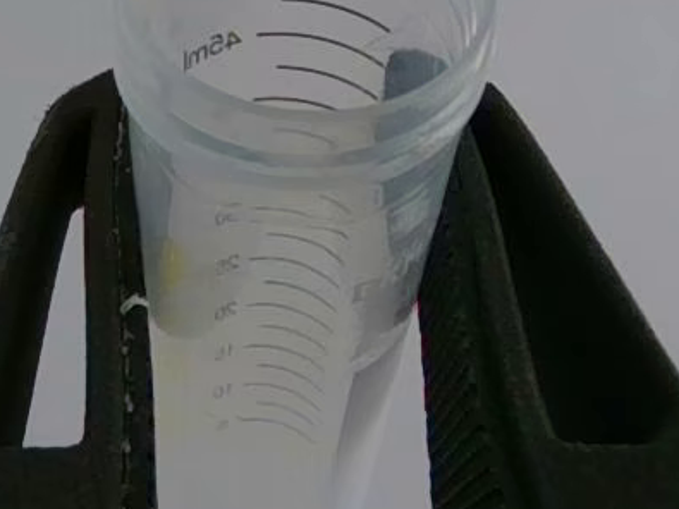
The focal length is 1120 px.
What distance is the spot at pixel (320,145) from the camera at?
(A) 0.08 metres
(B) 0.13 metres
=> B
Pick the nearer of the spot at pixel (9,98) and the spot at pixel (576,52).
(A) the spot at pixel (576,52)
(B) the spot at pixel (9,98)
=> B
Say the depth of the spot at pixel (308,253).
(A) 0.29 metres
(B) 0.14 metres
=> B
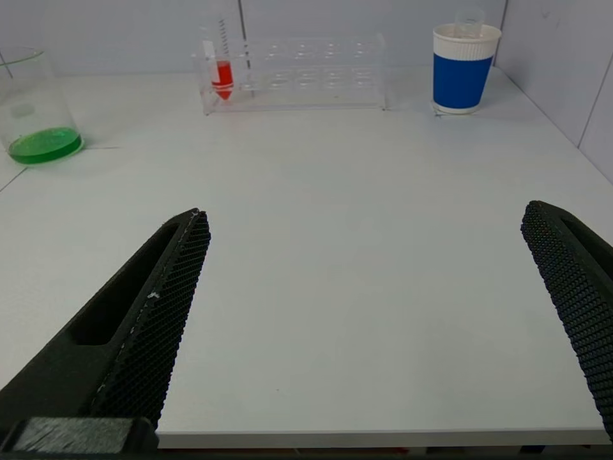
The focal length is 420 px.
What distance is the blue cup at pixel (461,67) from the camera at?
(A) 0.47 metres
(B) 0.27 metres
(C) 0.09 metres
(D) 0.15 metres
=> A
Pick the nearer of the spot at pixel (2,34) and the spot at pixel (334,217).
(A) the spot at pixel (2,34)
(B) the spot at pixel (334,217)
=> B
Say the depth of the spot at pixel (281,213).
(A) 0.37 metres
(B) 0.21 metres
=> A
